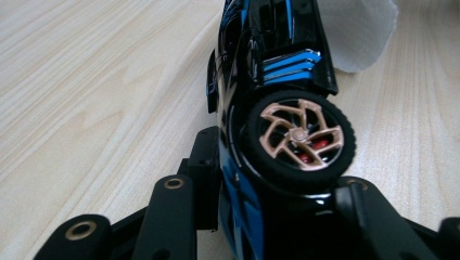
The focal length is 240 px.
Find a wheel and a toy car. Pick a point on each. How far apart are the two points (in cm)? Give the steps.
Wheel: pixel (299, 144), depth ≈ 6.5 cm
Toy car: pixel (286, 137), depth ≈ 6.6 cm
Difference in the image plane ≈ 0.4 cm
Depth difference = 6.6 - 6.5 = 0.1 cm
Distance = √(difference in the image plane² + depth difference²) = √(0.4² + 0.1²) = 0.4 cm
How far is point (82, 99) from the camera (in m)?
0.145
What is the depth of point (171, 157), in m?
0.119
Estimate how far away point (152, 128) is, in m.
0.130
